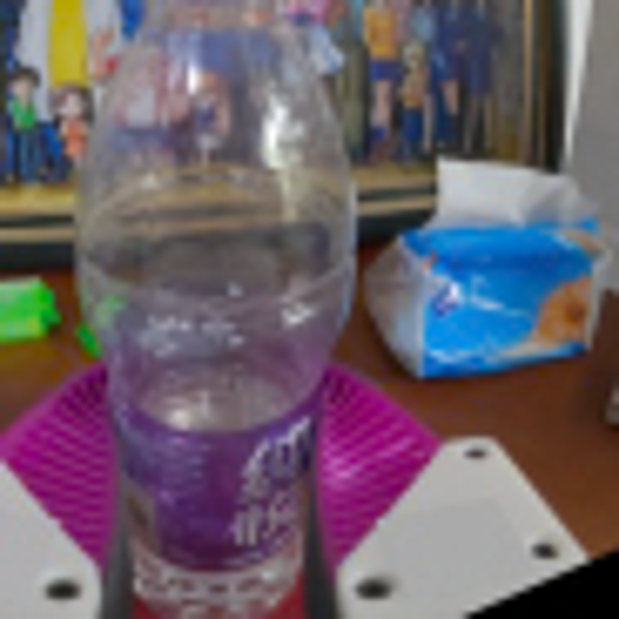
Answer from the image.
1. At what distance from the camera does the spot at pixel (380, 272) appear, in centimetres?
37.0
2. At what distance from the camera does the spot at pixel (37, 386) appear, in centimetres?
31.6
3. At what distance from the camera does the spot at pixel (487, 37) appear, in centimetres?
43.8
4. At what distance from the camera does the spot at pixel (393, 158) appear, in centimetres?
45.7
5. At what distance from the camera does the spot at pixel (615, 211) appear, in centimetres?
39.0
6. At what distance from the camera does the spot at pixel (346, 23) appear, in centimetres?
39.8
